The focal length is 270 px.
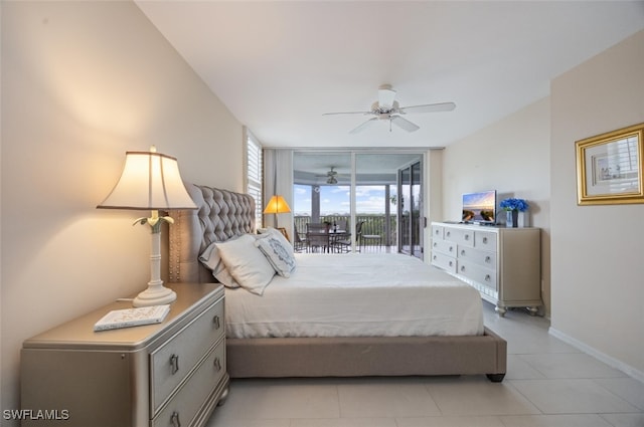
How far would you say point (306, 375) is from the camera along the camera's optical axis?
6.04 ft

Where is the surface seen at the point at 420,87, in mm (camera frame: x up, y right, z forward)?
(1234, 963, 2633)

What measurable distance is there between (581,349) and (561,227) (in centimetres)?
105

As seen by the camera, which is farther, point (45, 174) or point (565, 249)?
point (565, 249)

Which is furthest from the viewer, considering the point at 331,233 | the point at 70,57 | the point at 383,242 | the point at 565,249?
the point at 383,242

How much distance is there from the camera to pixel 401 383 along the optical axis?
1893mm

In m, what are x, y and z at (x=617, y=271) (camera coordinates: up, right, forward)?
(-0.44, 2.25, 2.04)

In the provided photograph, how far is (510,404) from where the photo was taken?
1682 mm

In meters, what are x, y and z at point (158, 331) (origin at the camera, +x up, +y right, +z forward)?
(-0.46, -0.63, 1.04)

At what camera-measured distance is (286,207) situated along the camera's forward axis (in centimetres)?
447

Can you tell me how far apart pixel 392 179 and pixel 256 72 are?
6007mm

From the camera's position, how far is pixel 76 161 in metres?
1.23

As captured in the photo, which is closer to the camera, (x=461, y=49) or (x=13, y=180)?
(x=13, y=180)

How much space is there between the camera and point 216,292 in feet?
5.24

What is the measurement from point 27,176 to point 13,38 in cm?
51

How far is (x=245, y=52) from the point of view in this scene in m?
2.04

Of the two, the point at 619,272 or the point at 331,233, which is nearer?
the point at 619,272

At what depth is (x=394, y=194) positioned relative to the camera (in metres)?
7.18

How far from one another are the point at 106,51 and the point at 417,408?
8.77ft

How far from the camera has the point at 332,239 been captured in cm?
681

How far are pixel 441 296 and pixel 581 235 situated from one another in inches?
59.1

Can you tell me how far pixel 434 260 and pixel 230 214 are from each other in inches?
136

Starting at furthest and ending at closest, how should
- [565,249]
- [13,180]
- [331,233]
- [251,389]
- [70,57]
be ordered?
[331,233] > [565,249] > [251,389] > [70,57] > [13,180]
